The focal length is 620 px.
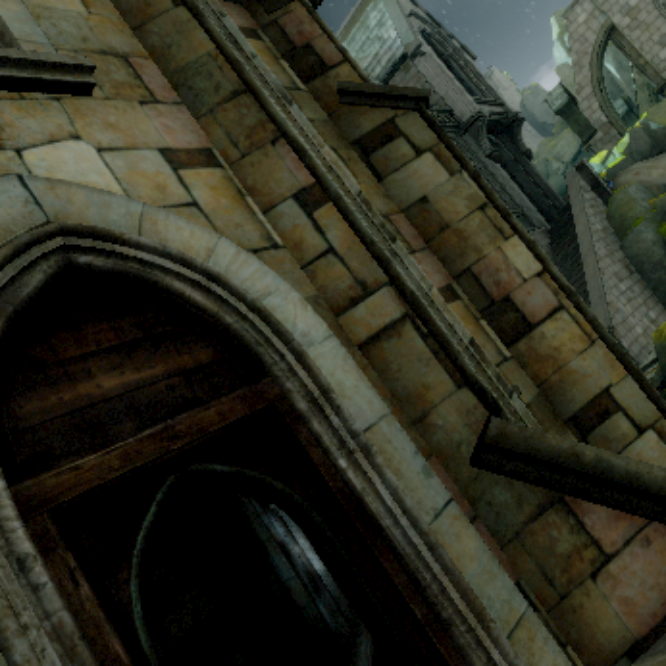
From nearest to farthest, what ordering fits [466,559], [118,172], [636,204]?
[466,559] → [118,172] → [636,204]

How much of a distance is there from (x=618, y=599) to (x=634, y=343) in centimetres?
1525

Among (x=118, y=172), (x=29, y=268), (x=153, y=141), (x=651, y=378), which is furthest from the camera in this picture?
(x=651, y=378)

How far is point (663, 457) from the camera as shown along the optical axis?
5.58 metres

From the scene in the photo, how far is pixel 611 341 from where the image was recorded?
5806mm

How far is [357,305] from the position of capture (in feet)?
13.9

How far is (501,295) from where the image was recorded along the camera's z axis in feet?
19.9

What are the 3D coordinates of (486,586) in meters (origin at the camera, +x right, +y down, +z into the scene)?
(0.89, 1.42, 3.51)

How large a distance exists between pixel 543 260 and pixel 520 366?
1.13m

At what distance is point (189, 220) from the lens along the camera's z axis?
395 cm

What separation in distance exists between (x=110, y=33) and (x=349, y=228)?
2284 mm

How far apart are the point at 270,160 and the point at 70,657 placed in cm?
319

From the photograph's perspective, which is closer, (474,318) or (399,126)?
(474,318)

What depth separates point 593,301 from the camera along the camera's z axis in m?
17.9

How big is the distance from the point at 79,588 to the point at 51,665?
0.29m

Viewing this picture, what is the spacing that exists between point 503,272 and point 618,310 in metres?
13.6

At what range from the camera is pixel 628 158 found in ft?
81.2

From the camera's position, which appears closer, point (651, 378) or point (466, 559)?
point (466, 559)

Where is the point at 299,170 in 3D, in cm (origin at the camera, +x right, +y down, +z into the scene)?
(-22, -119, 448)

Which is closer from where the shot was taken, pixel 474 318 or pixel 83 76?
pixel 83 76

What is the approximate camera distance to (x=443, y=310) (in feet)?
14.1

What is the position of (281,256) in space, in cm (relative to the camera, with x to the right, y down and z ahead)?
(-32, -53, 429)

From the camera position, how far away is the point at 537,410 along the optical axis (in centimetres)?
563
